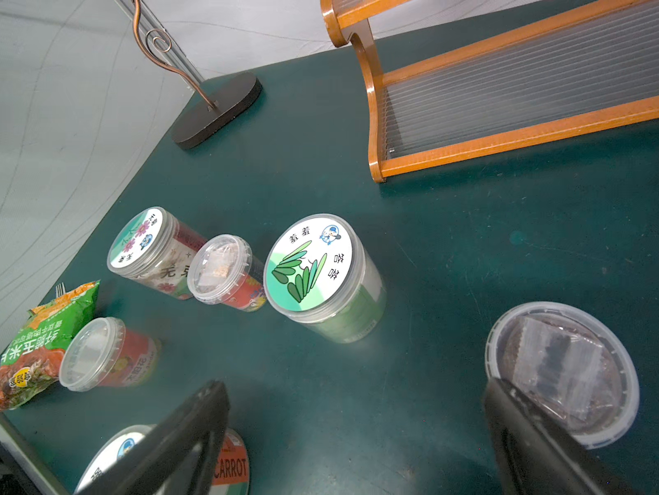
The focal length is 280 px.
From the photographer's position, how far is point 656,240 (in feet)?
0.655

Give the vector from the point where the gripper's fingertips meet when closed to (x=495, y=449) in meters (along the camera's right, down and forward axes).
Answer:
(0.048, 0.015, -0.005)

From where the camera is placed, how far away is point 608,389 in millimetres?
137

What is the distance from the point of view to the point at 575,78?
0.297m

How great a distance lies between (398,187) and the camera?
331 mm

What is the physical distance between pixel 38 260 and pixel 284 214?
52.4cm

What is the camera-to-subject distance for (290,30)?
620 mm

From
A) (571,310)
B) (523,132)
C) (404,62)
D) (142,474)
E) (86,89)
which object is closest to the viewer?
(142,474)

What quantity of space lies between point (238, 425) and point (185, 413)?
0.229m

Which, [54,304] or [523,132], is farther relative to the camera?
[54,304]

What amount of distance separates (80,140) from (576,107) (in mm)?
847

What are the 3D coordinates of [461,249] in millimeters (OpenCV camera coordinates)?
(132, 2, 265)

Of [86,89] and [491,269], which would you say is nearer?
[491,269]

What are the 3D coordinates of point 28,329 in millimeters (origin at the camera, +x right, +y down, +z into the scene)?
(-429, 109, 439)

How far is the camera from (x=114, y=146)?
0.653 metres

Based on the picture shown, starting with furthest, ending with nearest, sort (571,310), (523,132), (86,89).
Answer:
(86,89)
(523,132)
(571,310)

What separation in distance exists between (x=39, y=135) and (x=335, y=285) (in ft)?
2.251

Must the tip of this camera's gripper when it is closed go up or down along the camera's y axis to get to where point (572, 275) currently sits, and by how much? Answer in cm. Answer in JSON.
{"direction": "up", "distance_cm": 2.6}

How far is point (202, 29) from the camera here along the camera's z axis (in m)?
0.722

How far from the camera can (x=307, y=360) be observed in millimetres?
280

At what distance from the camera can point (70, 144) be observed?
59.4 cm

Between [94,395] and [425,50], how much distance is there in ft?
2.184

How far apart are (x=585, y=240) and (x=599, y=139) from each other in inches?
4.43

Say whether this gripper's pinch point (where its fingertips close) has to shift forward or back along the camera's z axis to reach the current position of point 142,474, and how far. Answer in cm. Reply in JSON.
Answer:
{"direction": "back", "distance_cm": 2.6}

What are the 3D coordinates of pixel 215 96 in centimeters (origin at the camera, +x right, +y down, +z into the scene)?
(-25.9, -32.4, 65.3)

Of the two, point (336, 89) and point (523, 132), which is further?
point (336, 89)

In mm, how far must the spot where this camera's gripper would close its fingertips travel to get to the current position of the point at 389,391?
160
